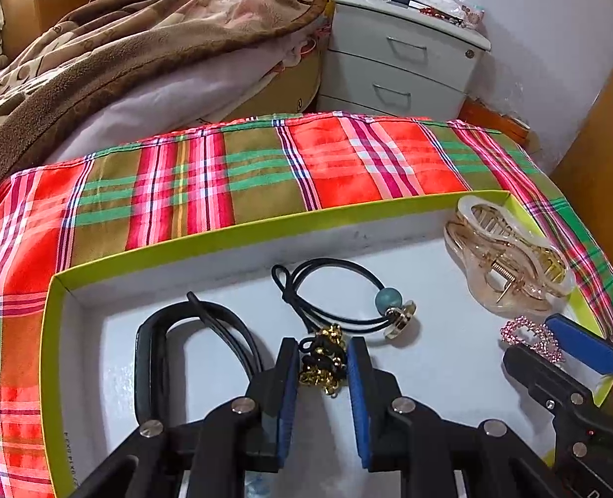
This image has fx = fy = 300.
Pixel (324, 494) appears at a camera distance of ninety-one millimetres.
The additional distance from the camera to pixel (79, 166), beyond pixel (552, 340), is seventy millimetres.
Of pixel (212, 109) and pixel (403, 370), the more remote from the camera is pixel (212, 109).
